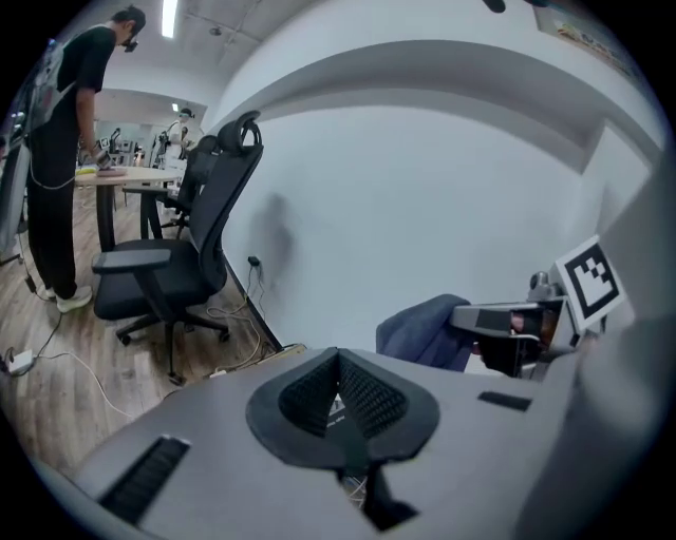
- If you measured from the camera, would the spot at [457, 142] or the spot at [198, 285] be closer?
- the spot at [457, 142]
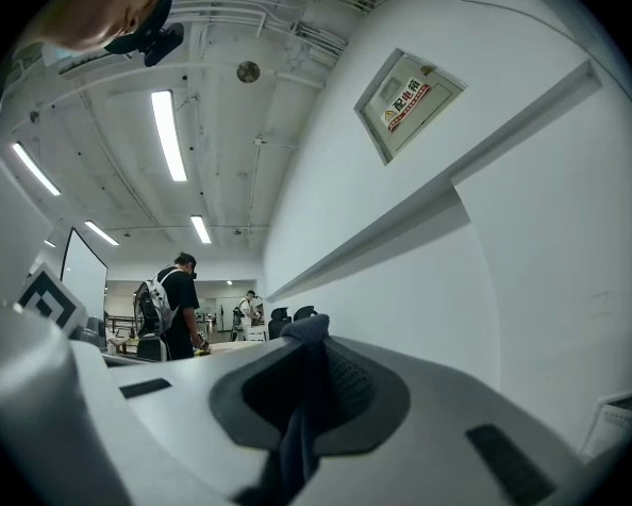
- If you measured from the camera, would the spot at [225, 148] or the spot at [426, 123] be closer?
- the spot at [426, 123]
